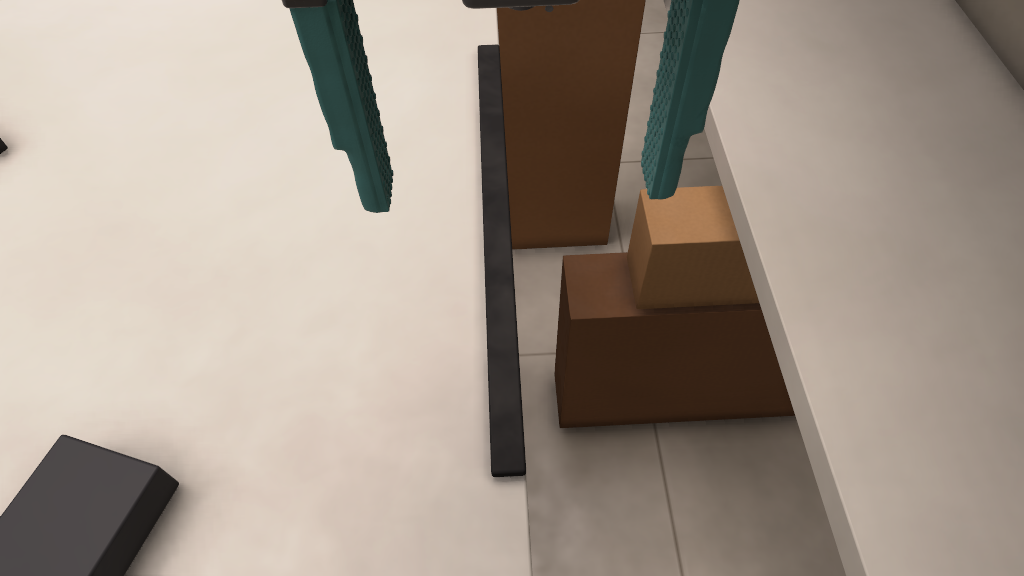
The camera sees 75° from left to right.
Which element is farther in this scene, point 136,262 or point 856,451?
point 856,451

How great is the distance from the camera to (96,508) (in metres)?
0.35

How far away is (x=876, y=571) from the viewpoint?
49.6 centimetres

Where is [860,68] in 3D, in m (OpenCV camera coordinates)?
(0.435, -0.274, 0.834)

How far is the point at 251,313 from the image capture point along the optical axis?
452 mm

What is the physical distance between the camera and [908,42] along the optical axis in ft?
2.83

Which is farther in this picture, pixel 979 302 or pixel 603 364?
pixel 603 364

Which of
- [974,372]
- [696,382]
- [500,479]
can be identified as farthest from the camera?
[696,382]

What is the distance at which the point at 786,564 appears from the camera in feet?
3.45

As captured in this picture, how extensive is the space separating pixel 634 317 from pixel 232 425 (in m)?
0.60

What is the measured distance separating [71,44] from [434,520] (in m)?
0.58

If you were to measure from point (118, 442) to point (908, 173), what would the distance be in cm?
77.5

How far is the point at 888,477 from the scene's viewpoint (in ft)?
1.76

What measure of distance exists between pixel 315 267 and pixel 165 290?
103 millimetres

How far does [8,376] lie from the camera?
427 mm

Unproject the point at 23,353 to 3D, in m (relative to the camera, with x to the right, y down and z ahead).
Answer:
(-0.319, 0.043, 0.437)

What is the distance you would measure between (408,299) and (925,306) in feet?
1.61

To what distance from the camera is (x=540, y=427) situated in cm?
119.0

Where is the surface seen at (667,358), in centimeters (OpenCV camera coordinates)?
(23.2, 10.5, 99.6)

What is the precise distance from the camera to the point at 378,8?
0.66 meters

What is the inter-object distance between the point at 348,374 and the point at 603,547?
78.1cm

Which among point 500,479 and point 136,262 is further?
point 136,262

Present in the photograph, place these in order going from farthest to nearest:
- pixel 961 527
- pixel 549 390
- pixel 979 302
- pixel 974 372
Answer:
pixel 549 390 > pixel 979 302 > pixel 974 372 > pixel 961 527
